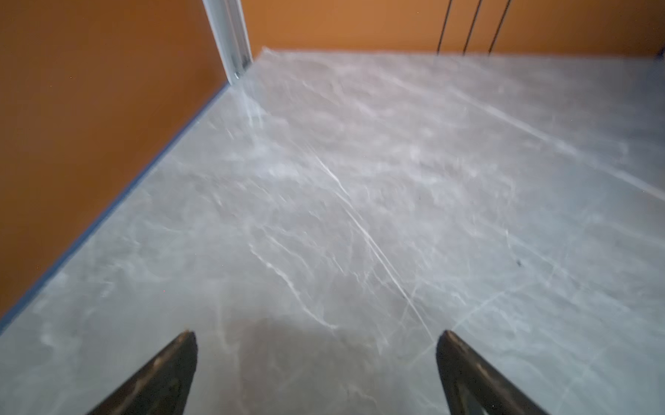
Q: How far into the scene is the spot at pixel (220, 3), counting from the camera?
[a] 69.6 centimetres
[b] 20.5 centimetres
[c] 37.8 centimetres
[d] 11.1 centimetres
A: c
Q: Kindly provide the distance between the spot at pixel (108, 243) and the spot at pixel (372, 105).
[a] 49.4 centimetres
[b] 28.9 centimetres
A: b
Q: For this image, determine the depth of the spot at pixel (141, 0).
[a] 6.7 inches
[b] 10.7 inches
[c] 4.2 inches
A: b
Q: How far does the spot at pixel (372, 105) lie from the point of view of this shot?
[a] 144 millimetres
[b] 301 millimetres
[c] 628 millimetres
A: b
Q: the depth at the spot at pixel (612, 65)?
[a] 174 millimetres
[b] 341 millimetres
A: b
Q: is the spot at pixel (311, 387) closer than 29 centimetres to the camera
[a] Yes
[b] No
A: a
